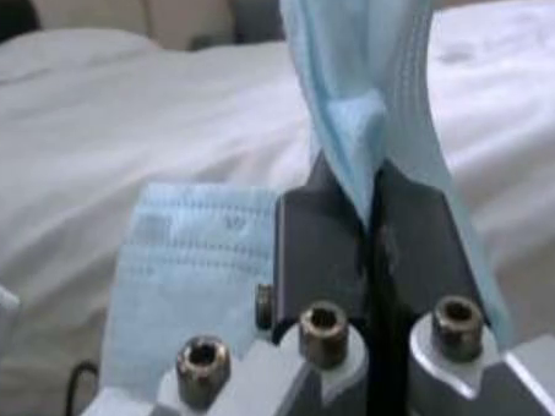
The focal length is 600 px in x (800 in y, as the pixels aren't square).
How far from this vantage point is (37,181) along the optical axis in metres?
0.712

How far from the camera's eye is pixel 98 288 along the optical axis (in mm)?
642

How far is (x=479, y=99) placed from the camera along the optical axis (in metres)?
0.610

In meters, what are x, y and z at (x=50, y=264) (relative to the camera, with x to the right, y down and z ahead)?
(-0.249, 0.046, 0.662)

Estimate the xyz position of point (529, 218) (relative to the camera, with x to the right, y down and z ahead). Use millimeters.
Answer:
(221, 6, 512)

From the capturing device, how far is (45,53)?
1.613 m

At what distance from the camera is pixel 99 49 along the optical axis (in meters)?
1.759

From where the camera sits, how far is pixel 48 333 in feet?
2.189

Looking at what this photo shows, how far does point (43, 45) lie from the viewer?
5.480ft

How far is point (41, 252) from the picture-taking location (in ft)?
2.181

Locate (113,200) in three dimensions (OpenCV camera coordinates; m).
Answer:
(-0.179, -0.008, 0.657)

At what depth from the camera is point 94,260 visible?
64.4 centimetres
